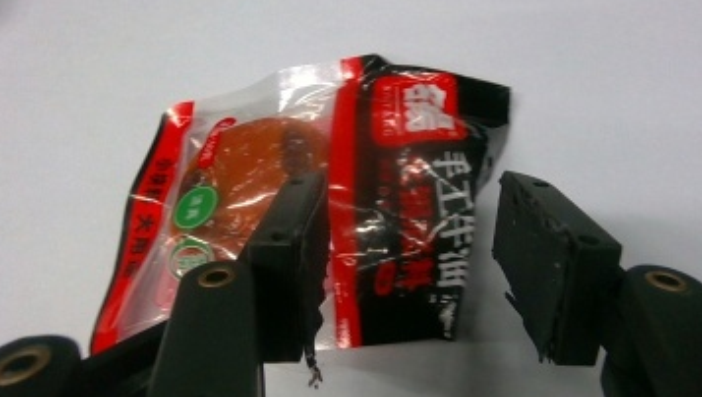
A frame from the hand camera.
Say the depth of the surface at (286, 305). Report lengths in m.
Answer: About 0.075 m from the camera.
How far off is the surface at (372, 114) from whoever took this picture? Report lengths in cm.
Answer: It's roughly 15.0 cm from the lens.
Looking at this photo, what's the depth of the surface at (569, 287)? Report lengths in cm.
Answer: 7.0 cm or so.
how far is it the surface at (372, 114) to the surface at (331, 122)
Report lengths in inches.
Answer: 0.6 in or so.
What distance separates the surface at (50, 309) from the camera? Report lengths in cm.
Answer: Roughly 17.4 cm from the viewpoint.
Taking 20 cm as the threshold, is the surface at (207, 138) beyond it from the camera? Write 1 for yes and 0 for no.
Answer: 0
